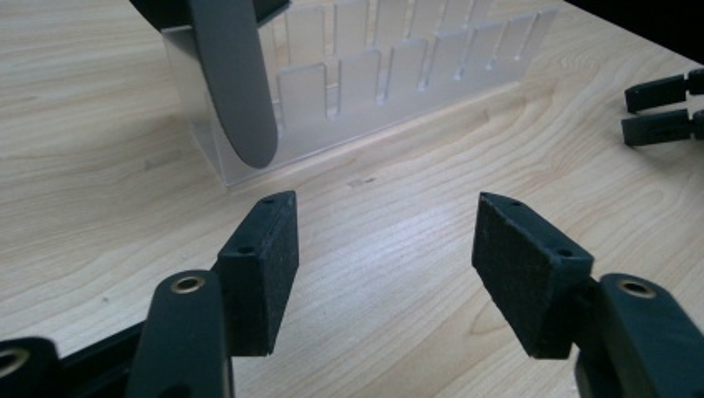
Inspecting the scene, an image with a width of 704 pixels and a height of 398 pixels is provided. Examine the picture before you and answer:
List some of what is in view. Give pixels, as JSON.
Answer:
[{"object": "clear slotted plastic rack", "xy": [372, 83]}]

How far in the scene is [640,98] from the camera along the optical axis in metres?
0.388

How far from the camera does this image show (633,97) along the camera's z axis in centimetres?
39.3

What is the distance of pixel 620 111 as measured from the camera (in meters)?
0.403

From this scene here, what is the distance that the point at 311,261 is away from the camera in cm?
24.0

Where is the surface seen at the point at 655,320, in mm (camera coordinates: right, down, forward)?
(49, 20, 58)

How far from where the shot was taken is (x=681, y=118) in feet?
1.063

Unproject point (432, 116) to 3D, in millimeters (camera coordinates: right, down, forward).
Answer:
(80, -82, 360)

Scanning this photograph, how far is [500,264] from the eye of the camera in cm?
9.2

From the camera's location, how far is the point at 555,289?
0.240 ft

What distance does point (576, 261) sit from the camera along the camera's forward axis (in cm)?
7.1
